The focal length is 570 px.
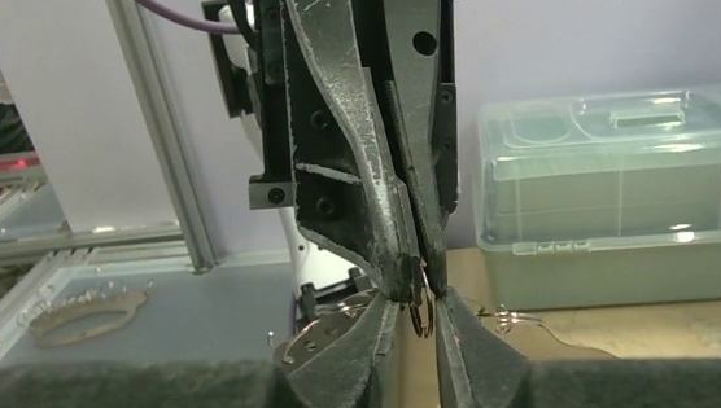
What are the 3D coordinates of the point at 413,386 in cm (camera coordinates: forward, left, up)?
(62.4, -5.9, -19.9)

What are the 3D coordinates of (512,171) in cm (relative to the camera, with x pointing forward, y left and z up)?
(59.2, -16.5, 3.5)

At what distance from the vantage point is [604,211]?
1.946 ft

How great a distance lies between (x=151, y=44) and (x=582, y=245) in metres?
0.584

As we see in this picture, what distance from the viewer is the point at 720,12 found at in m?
0.659

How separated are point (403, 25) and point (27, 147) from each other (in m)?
1.655

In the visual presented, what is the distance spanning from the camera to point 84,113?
0.879 meters

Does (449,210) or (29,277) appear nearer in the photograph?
(449,210)

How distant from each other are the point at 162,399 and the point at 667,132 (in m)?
0.656

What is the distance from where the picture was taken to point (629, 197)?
1.908 ft

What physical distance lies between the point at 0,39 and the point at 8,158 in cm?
77.4

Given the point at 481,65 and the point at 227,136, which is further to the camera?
the point at 227,136

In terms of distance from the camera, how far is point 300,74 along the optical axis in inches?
7.50

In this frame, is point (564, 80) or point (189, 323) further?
point (189, 323)

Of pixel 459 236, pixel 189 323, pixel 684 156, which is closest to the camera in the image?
pixel 684 156

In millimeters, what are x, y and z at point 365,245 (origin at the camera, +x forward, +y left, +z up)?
(159, -2, -11)

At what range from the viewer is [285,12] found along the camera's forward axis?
0.610 feet

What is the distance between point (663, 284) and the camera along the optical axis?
0.629m

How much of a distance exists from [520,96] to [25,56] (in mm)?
702

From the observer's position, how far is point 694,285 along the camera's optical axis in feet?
2.055

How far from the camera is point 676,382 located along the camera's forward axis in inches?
1.27

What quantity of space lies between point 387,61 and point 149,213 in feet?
2.828

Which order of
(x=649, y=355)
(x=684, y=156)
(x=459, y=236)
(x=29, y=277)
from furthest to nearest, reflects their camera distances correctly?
(x=29, y=277) → (x=459, y=236) → (x=649, y=355) → (x=684, y=156)
